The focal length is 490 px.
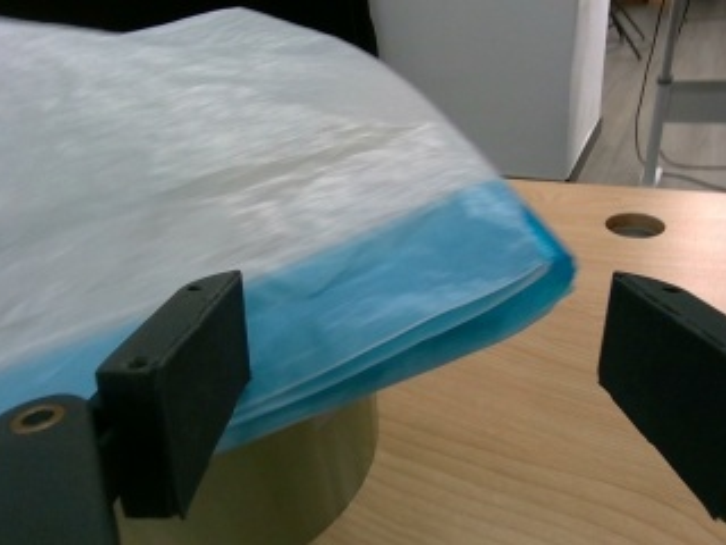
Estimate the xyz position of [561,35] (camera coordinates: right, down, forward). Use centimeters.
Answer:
(64.7, -77.2, 157.3)

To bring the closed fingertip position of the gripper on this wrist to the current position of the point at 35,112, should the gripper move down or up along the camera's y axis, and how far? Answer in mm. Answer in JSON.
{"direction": "up", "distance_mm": 72}

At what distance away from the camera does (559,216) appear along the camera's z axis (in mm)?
473

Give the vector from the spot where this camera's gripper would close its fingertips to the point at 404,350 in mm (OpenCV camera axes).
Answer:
(-1, 15, 21)

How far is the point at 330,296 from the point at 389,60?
6.299 ft

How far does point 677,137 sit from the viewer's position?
2.147m

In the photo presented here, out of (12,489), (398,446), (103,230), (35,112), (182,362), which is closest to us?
(12,489)

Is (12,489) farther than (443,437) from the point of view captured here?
No

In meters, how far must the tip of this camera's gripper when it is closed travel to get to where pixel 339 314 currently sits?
0.032

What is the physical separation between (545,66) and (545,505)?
1709 millimetres

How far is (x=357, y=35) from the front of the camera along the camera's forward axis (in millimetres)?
1704

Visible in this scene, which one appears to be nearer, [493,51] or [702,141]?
[493,51]

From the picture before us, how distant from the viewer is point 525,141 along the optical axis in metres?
1.807

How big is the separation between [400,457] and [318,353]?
0.561ft

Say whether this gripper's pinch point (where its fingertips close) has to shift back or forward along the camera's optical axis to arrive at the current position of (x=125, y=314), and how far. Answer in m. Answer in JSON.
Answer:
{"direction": "forward", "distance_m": 0.030}

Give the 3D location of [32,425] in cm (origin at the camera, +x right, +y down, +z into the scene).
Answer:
(-4.0, 1.9, 6.1)

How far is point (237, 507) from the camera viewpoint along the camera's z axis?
20.3cm

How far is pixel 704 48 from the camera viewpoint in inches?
126.52

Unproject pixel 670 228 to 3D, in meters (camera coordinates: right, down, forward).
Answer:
(0.273, -0.039, 0.426)

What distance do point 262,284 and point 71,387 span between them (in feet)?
0.170

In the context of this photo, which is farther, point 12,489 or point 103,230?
point 103,230

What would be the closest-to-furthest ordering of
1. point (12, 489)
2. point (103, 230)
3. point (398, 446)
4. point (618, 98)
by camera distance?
point (12, 489) → point (103, 230) → point (398, 446) → point (618, 98)

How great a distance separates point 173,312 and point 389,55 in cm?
196.8

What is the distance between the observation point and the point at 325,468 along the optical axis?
230mm

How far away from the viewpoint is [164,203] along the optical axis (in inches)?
6.96

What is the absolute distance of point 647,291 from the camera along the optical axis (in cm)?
8.5

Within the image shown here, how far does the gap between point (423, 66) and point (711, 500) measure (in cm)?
194.3
